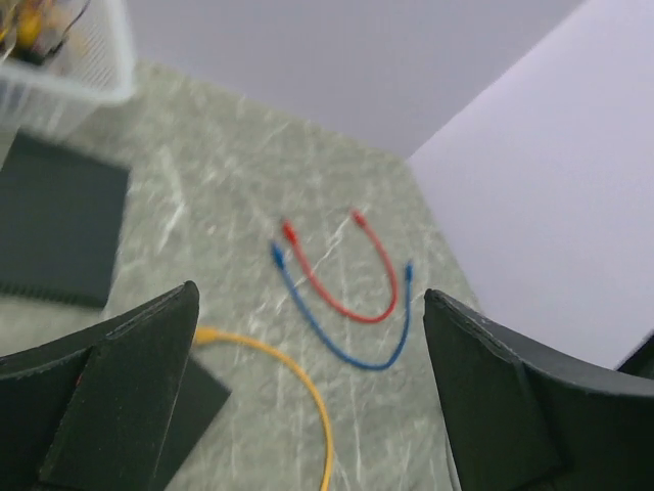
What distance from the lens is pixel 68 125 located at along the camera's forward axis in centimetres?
37.7

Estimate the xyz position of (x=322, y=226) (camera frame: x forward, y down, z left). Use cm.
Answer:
(63.1, -3.4, 0.5)

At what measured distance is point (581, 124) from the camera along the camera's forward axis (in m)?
0.751

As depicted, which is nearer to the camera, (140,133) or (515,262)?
(140,133)

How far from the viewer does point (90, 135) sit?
43.8 cm

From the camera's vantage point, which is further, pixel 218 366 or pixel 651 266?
pixel 651 266

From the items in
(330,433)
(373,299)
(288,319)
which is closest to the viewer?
(330,433)

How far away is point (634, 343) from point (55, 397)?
842 mm

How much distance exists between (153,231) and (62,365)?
37.7 centimetres

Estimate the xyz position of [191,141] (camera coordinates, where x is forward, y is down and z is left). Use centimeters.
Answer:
(54.0, -14.4, 18.1)

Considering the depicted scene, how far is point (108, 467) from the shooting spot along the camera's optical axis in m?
0.089

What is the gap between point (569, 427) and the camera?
0.061 metres

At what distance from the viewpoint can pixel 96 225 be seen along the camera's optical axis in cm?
36.0

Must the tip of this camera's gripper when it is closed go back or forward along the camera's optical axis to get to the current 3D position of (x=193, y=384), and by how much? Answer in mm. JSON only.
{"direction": "forward", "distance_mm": 189}

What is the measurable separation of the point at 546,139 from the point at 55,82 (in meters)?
0.819

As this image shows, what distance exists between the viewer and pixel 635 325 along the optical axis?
673 mm

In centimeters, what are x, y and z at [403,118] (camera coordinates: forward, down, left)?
(88.7, -28.9, -17.3)

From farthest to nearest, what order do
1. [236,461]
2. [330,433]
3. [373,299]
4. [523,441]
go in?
[373,299], [330,433], [236,461], [523,441]

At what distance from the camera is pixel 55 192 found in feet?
1.154

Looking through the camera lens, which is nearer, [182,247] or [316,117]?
[182,247]

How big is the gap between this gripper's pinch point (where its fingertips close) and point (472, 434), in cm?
7.2

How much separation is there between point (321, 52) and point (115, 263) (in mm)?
483

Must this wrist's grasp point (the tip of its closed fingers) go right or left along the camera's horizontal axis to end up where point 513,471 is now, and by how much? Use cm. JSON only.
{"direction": "right", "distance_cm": 4.3}

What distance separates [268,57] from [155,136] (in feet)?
0.805

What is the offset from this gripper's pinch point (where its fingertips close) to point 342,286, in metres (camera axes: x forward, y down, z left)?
(0.432, 0.038, -0.031)

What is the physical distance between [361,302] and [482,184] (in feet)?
1.548

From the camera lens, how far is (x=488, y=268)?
0.859m
